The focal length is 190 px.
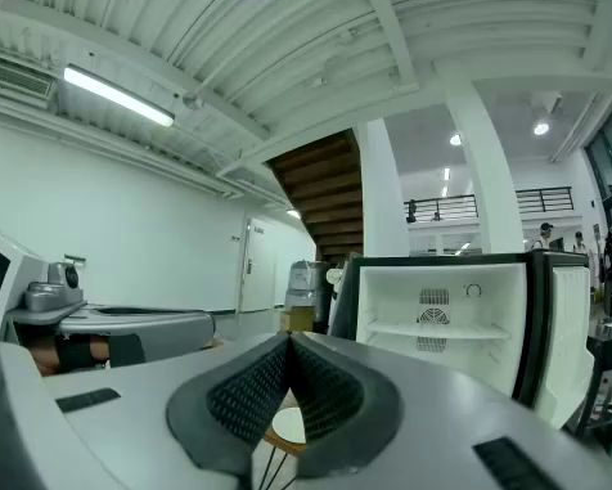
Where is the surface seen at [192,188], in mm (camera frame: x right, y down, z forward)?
(-2061, -1025, 3094)

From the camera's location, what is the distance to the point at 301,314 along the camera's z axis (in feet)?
7.69

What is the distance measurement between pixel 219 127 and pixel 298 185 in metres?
1.49

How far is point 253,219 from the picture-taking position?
4.21 meters

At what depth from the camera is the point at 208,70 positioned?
4.516 feet

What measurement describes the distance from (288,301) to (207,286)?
1.61m

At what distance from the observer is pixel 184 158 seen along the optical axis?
278.4cm

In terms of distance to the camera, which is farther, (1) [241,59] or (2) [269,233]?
(2) [269,233]

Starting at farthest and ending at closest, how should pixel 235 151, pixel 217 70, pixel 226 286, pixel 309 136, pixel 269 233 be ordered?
pixel 269 233 > pixel 226 286 > pixel 235 151 > pixel 309 136 > pixel 217 70

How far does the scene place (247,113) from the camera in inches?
80.14

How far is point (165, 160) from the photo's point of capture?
7.790 ft

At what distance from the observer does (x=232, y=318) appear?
3.56 meters

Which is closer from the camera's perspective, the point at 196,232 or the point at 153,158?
the point at 153,158

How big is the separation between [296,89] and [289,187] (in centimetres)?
158.3

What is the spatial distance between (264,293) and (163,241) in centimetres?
243.6

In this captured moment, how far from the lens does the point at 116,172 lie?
2.04 meters

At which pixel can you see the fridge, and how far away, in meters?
(440, 317), 0.556 meters

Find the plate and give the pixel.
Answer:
(288,425)

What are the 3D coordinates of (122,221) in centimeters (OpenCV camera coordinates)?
(-270.9, -32.1, 216.3)
